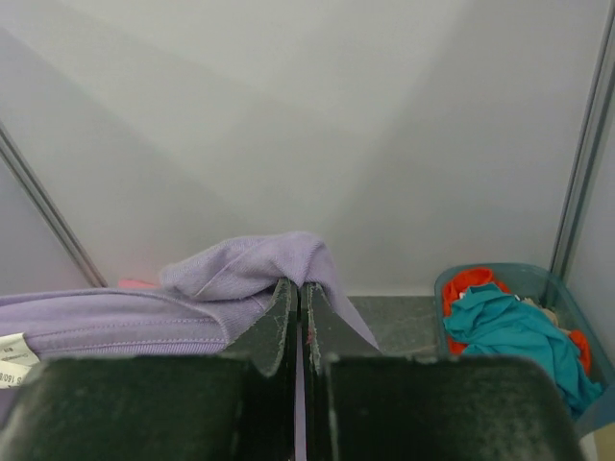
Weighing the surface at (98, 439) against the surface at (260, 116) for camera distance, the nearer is the surface at (98, 439).
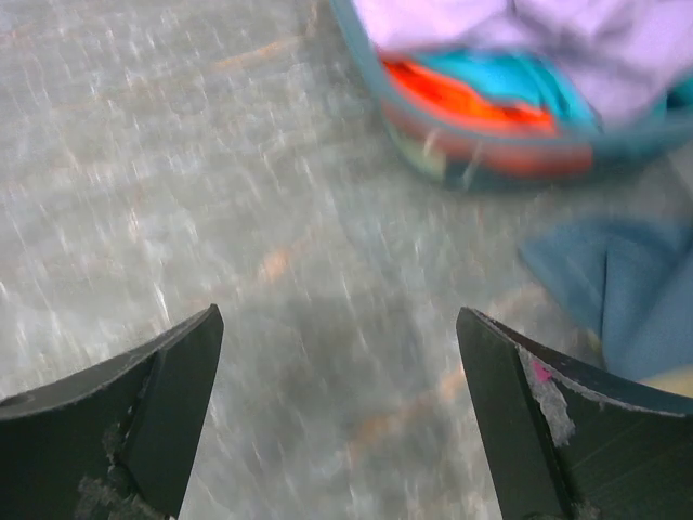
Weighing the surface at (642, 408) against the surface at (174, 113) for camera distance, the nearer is the surface at (642, 408).
